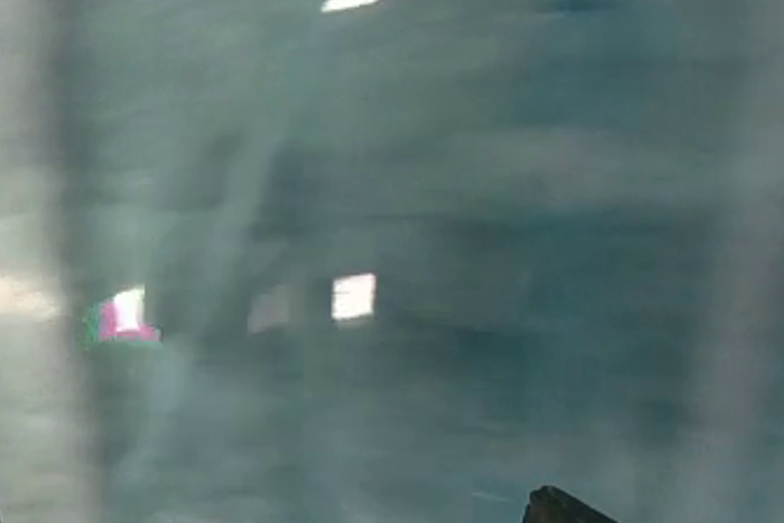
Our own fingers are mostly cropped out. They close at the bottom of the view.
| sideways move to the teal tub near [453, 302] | 3.7 centimeters right. |
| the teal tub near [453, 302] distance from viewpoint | 17.3 centimeters. |
